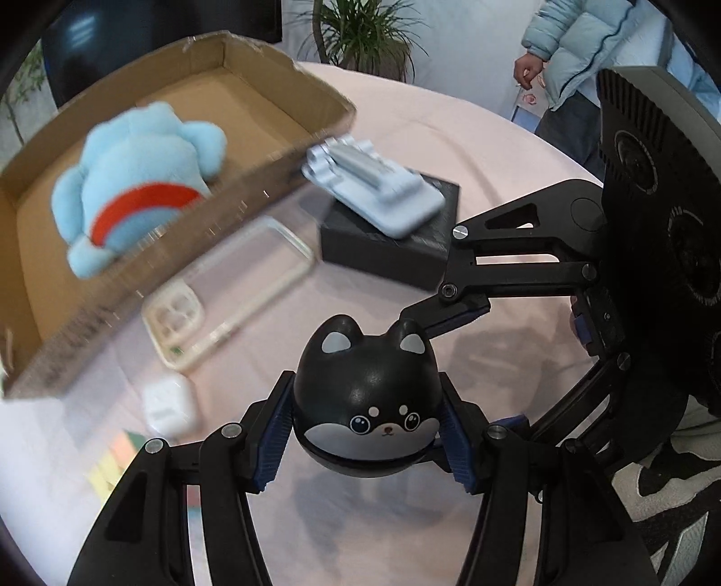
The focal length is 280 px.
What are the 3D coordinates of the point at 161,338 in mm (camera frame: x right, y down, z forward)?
(-153, 26, 174)

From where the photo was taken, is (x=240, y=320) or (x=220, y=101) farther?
(x=220, y=101)

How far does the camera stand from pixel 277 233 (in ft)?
0.762

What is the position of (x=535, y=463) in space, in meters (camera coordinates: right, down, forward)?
(0.053, 0.048, 0.061)

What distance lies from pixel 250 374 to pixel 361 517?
121 mm

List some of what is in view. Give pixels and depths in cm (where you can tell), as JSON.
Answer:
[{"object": "phone case", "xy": [225, 298], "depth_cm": 19.8}, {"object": "pale folding stand", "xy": [374, 194], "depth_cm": 18.3}, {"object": "light blue puffer jacket", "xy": [581, 50]}, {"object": "blue plush", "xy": [135, 180], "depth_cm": 13.6}]

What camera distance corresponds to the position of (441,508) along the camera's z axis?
143 millimetres

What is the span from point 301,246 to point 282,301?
0.053 meters

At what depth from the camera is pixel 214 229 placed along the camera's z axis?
0.199 meters

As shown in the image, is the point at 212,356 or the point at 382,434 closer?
the point at 382,434

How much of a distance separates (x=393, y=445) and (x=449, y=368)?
11.8 centimetres

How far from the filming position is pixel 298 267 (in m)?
0.216

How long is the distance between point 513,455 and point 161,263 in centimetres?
23.6

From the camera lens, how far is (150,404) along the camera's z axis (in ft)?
0.488

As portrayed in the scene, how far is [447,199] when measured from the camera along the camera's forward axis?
20.2 centimetres

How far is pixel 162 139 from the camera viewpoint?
0.159m

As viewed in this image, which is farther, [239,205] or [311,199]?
[311,199]

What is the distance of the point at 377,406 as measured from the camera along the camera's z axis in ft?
0.264
